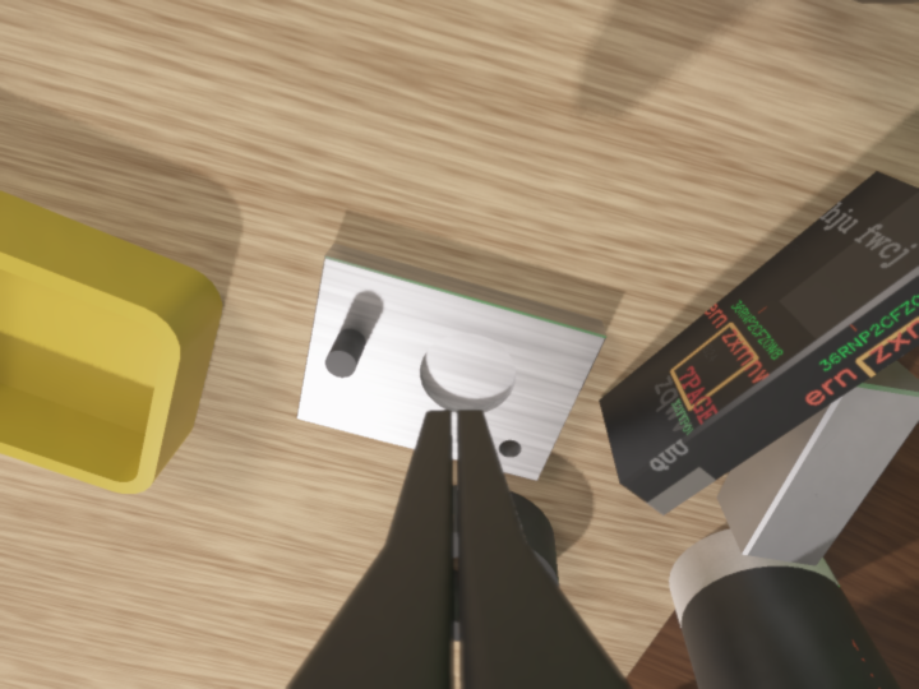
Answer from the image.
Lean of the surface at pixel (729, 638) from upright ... 0 degrees
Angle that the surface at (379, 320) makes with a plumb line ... 90 degrees
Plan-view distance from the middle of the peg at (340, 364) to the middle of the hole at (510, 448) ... 52 millimeters
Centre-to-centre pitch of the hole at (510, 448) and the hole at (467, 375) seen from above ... 26 millimeters
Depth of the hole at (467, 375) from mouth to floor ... 3 millimeters
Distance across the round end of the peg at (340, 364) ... 8 millimeters
